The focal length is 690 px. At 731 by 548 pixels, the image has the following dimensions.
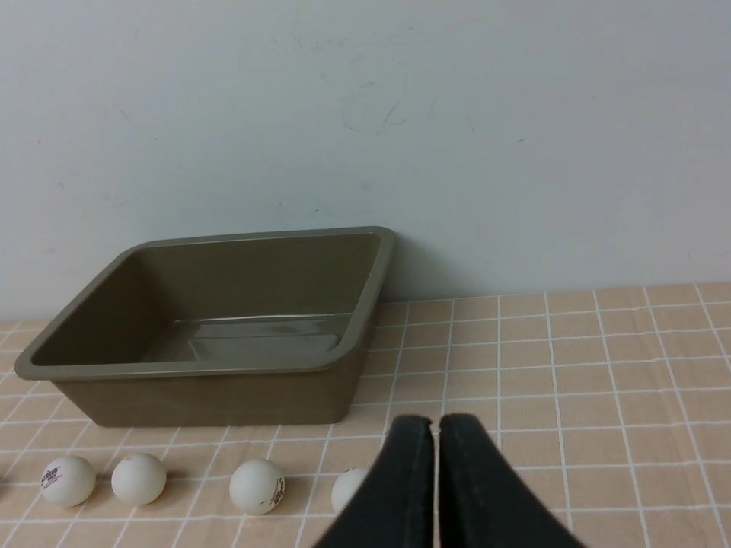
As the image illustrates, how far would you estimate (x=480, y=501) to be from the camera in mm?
84

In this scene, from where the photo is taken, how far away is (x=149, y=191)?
74.3cm

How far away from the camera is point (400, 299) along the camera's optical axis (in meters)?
0.748

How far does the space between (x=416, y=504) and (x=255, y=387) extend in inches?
19.38

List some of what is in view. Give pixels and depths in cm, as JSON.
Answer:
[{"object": "box", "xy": [251, 329], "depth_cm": 74.8}]

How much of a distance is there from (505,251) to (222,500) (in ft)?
1.162

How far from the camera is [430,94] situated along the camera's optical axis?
0.624 meters

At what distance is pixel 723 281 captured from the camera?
65.8 cm

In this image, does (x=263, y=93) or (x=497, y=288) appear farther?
(x=497, y=288)

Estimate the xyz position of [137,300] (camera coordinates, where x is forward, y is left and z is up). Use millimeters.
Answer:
(749, 240, -28)

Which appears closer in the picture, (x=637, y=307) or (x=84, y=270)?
(x=637, y=307)

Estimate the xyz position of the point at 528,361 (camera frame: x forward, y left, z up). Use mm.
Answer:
(613, -147, -79)

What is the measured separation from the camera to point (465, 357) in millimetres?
638

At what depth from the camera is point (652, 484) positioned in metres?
0.472

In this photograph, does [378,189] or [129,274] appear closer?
[378,189]

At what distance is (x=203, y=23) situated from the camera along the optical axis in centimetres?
63.5

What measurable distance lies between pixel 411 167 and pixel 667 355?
0.949ft

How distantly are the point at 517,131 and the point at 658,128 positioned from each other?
0.400ft
